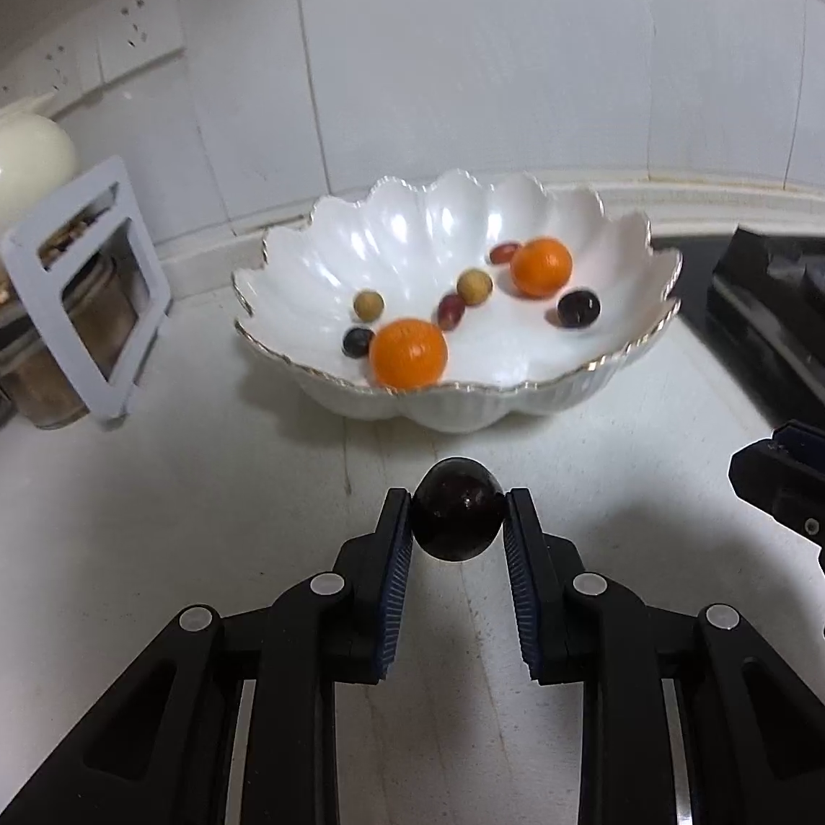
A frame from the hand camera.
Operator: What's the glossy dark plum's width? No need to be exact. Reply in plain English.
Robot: I'd estimate 1 inch.
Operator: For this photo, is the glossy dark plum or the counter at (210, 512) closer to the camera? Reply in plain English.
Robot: The glossy dark plum is the nearer one.
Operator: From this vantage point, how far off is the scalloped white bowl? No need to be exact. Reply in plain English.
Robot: Roughly 13 inches from the viewpoint.
